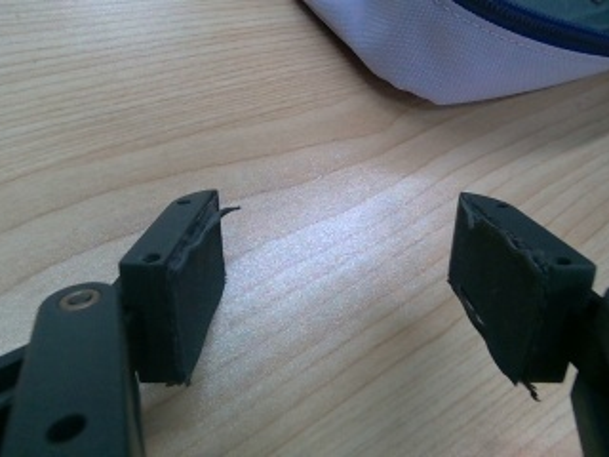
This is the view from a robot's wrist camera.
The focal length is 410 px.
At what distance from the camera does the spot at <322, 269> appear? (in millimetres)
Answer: The camera is 114 millimetres from the spot at <322, 269>.
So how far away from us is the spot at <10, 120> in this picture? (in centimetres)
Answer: Depth: 11.2 centimetres.
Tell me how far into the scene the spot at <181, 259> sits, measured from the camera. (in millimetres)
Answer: That's 70 millimetres.
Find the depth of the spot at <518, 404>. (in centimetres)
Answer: I'd say 10.9 centimetres.
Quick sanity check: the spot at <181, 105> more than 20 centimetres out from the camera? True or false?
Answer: False.
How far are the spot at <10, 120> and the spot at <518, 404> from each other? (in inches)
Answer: approx 6.2 inches
